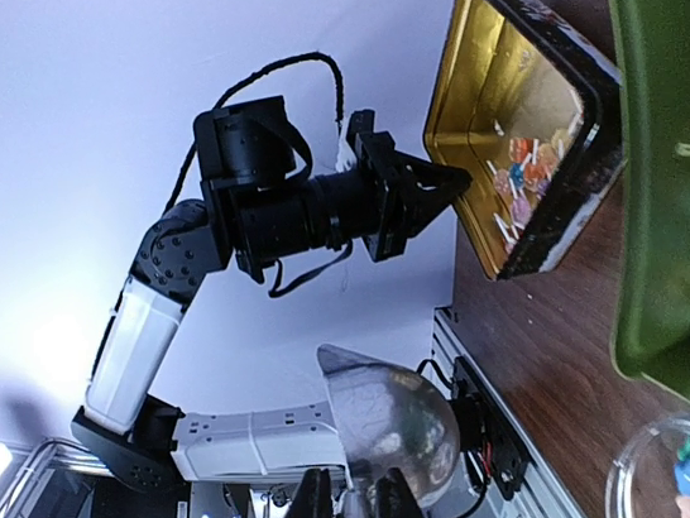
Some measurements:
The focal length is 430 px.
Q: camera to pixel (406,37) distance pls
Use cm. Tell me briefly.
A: I'd say 51.1 cm.
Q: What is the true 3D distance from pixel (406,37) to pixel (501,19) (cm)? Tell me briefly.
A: I get 25.3 cm.
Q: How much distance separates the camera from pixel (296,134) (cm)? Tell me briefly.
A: 30.7 cm or so.
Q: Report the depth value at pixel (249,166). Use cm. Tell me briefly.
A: Around 29.4 cm.
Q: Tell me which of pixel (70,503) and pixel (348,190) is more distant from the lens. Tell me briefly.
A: It would be pixel (70,503).
